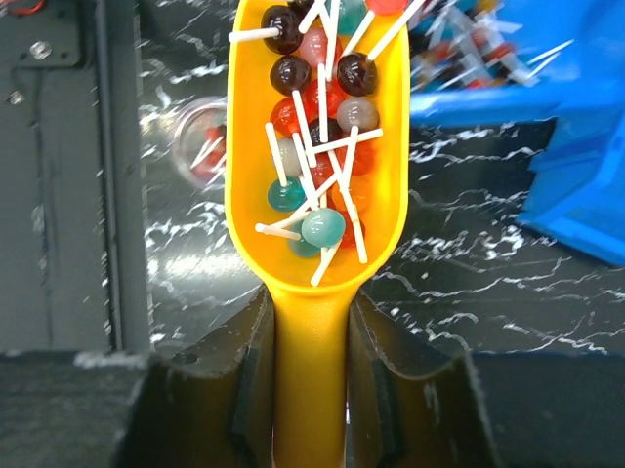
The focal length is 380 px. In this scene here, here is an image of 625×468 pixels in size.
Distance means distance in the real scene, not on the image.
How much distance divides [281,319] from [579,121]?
37.1 centimetres

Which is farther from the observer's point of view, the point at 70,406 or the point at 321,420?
the point at 321,420

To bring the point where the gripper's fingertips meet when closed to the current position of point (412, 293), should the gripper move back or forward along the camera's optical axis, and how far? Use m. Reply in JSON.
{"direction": "forward", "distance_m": 0.252}

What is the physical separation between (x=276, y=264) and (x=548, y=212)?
305 mm

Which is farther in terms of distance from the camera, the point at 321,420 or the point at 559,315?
the point at 559,315

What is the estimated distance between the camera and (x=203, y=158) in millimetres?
337

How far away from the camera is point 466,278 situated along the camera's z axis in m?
0.402

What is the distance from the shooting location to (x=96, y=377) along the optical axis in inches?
1.31

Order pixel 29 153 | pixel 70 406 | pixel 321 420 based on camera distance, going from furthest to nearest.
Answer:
pixel 29 153
pixel 321 420
pixel 70 406

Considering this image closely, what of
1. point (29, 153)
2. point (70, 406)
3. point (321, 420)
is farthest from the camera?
point (29, 153)

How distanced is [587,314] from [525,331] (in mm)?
69

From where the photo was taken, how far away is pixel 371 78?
131 mm

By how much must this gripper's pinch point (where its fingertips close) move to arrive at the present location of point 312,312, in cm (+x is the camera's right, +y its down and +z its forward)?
(0.1, 0.3, -3.5)

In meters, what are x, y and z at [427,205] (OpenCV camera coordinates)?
(0.115, -0.034, 0.397)

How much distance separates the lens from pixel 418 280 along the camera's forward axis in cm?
40.1

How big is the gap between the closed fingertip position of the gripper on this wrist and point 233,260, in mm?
262

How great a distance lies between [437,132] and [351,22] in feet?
0.939

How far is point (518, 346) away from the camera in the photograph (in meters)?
0.406

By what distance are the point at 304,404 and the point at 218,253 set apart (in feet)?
0.985

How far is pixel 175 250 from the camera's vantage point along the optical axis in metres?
0.396

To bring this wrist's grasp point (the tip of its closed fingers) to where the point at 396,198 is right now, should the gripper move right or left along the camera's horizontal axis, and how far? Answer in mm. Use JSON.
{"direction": "right", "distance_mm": 28}

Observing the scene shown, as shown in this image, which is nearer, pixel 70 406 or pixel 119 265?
pixel 70 406

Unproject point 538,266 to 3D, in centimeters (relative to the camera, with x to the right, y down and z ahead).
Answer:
(23.5, 3.0, 40.2)

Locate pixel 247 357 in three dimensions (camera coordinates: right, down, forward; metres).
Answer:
(-0.015, 0.025, 0.081)

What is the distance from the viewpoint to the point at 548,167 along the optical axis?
0.368 m

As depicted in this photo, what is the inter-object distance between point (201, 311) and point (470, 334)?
285 millimetres

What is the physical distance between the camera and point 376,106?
137mm
